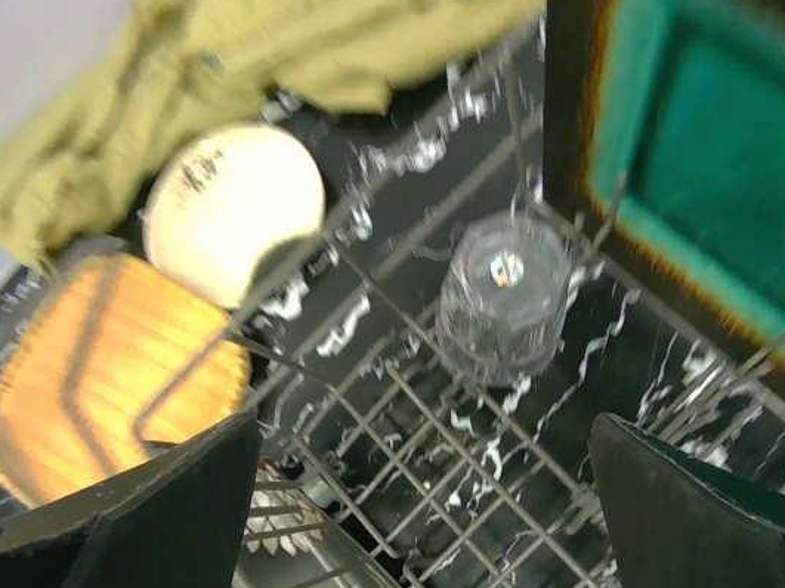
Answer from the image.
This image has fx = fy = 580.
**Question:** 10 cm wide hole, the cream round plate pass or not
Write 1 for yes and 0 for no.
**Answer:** 0

